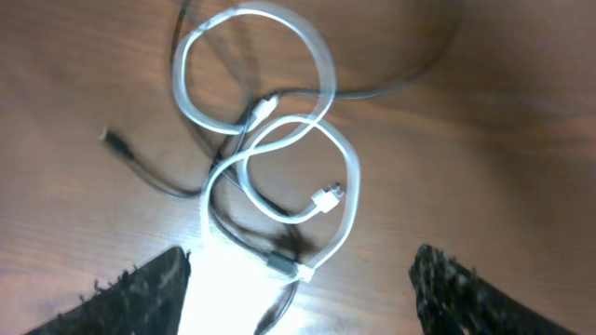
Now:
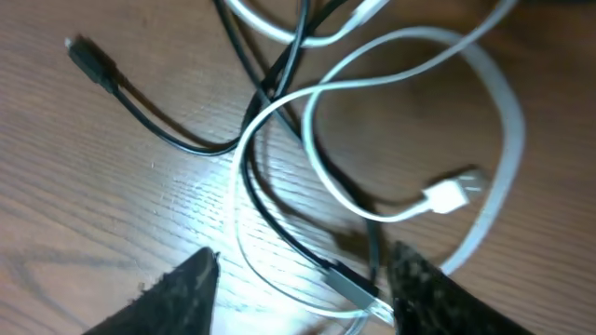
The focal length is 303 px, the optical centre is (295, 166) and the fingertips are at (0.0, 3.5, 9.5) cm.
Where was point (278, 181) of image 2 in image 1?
[235, 213]
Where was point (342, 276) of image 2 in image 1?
[276, 260]
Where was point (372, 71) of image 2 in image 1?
[273, 141]
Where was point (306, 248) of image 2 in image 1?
[254, 248]
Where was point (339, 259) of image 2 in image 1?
[274, 251]
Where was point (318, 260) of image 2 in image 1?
[262, 253]
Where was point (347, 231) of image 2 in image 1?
[278, 236]
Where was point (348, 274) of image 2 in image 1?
[280, 256]
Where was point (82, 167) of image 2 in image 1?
[103, 226]
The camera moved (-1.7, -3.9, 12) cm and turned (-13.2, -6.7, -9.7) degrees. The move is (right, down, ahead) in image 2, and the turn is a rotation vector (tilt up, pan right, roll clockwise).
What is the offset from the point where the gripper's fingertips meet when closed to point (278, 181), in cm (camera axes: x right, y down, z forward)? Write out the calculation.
Match in image 1: (235, 213)
Lens distortion: small
Corrected for the turn = (235, 213) rotated by (13.2, 6.7, 9.7) degrees = (270, 135)
Disparity in y = 135 - 181 = -46 px
Pixels from centre = 135 - 166 = -31 px
Depth = (focal length · move down - pixels from centre · move ahead) / disparity = (303 · (-3.9) - (-31) · 12) / (-46) = (-1181.7 - (-372)) / (-46) = -809.7 / (-46) = 17.6 cm
Right of the camera = (x - centre x) · depth / focal length = (278 - 295) · 17.6 / 303 = -1.0 cm
Down from the camera = (y - centre y) · depth / focal length = (181 - 166) · 17.6 / 303 = 0.9 cm
Offset = (right, down, depth) - fingertips = (-1.0, 0.9, 17.6) - (0.0, 3.5, 9.5) = (-1.0, -2.6, 8.1) cm
If I closed now, would that point be between the fingertips? no
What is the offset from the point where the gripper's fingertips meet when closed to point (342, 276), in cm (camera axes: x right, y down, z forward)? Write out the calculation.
Match in image 1: (276, 260)
Lens distortion: small
Corrected for the turn = (276, 260) rotated by (13.2, 6.7, 9.7) degrees = (302, 186)
Disparity in y = 186 - 276 = -90 px
Pixels from centre = 186 - 166 = 20 px
Depth = (focal length · move down - pixels from centre · move ahead) / disparity = (303 · (-3.9) - 20 · 12) / (-90) = (-1181.7 - 240) / (-90) = -1421.7 / (-90) = 15.8 cm
Right of the camera = (x - centre x) · depth / focal length = (342 - 295) · 15.8 / 303 = 2.5 cm
Down from the camera = (y - centre y) · depth / focal length = (276 - 166) · 15.8 / 303 = 5.7 cm
Offset = (right, down, depth) - fingertips = (2.5, 5.7, 15.8) - (0.0, 3.5, 9.5) = (2.5, 2.2, 6.3) cm
If I closed now, would that point be between the fingertips? no
